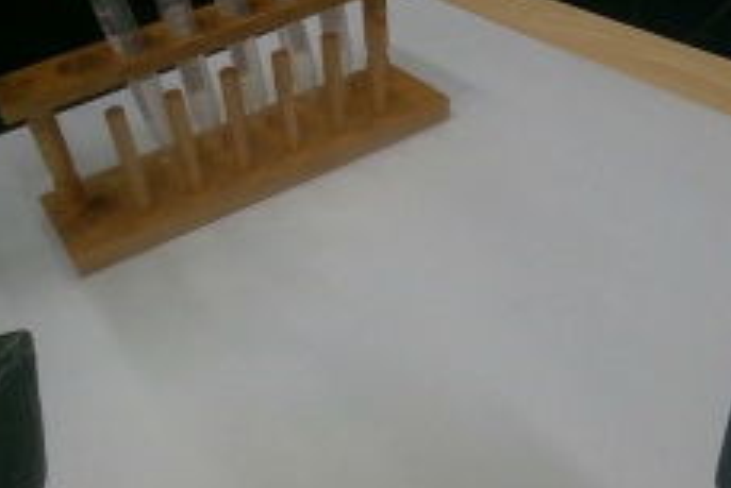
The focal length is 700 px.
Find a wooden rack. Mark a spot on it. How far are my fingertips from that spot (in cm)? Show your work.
Where the fingertips would meet: at (363, 358), depth ≈ 11.2 cm
Wooden rack: at (119, 212), depth ≈ 37.2 cm
Forward = object depth - fingertip depth = 37.2 - 11.2 = 26.0 cm
Right of the fingertips ≈ -11.0 cm
Down from the fingertips ≈ -6.3 cm
Straight-line distance = sqrt(forward^2 + right^2 + down^2) = sqrt(26.0^2 + (-11.0)^2 + (-6.3)^2) = 28.9 cm
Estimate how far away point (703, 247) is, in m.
0.324
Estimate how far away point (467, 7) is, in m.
0.589
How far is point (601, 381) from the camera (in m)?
0.277
